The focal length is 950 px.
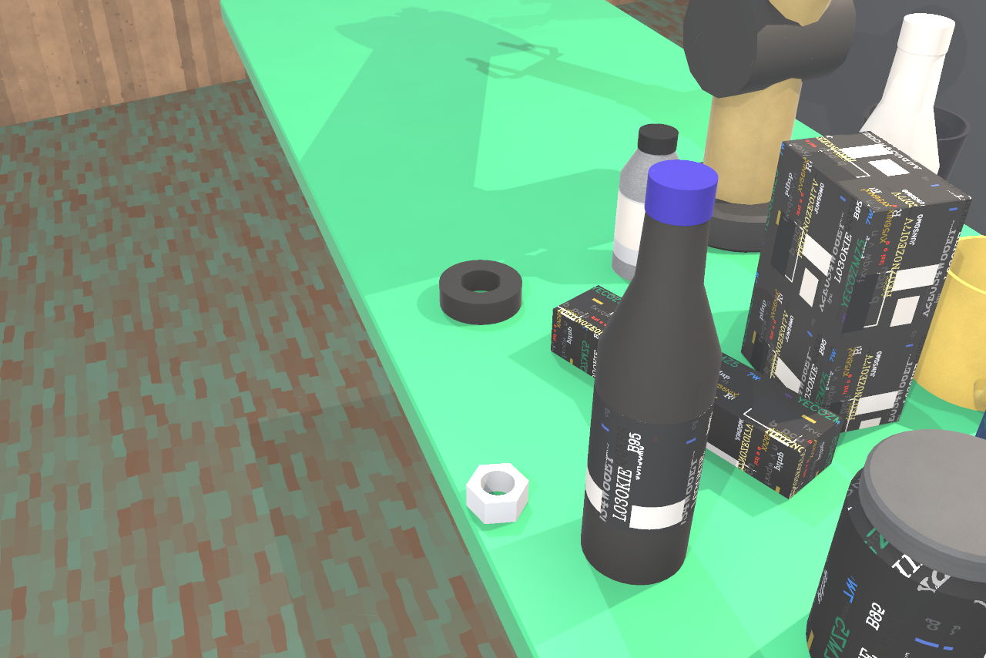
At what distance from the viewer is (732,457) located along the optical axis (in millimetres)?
595

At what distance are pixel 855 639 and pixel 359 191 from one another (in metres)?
0.614

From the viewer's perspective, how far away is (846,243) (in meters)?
0.551

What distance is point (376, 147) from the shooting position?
98.3 centimetres

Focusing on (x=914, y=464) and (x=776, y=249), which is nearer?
(x=914, y=464)

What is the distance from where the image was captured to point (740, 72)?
28.70 inches

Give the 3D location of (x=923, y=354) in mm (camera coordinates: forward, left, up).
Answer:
(657, -297, -17)

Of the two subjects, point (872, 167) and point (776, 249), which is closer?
point (872, 167)

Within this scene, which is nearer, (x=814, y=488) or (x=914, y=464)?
(x=914, y=464)

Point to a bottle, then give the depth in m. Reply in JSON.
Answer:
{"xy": [655, 388], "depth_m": 0.442}

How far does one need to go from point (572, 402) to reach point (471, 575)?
100.3cm

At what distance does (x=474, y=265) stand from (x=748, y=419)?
0.269 meters

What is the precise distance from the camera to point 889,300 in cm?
56.6

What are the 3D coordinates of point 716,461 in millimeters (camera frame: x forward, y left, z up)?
(601, -141, -83)

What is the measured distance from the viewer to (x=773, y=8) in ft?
2.325

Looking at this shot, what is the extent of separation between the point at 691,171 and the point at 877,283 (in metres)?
0.202

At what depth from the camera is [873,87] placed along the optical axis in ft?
4.348

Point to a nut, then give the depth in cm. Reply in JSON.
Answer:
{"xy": [497, 482], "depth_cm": 57.3}

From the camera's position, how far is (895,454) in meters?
0.430
